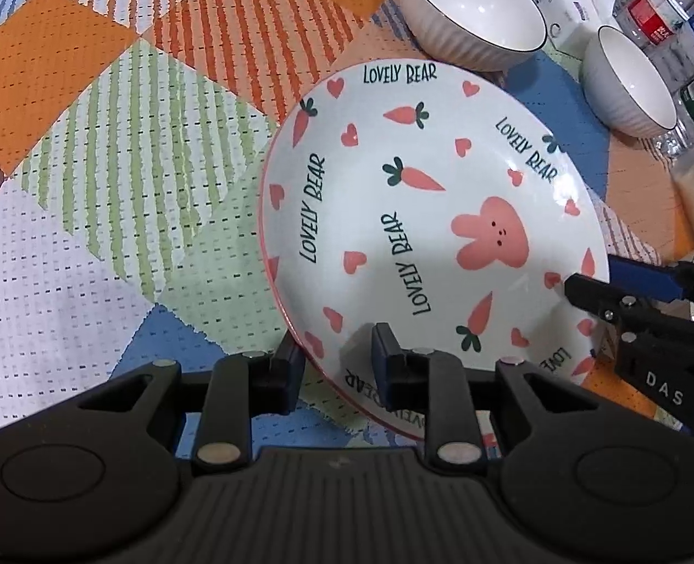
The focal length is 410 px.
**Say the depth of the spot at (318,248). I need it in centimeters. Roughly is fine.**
about 18 centimeters

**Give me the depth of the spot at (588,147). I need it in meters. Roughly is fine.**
about 0.31 meters

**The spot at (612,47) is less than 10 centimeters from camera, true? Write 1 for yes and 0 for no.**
0

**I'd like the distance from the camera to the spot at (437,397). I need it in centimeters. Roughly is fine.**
about 8 centimeters

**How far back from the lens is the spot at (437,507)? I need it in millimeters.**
about 52 millimeters

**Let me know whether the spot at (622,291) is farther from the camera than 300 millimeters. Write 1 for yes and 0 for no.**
0

